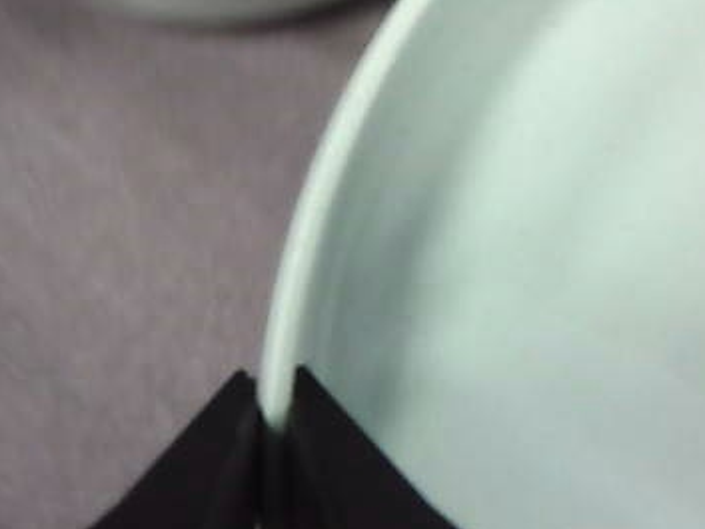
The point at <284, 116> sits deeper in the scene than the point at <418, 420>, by 21.6 cm.
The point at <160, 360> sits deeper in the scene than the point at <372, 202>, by 20.8 cm.
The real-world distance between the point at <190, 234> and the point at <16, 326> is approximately 7.5 cm.
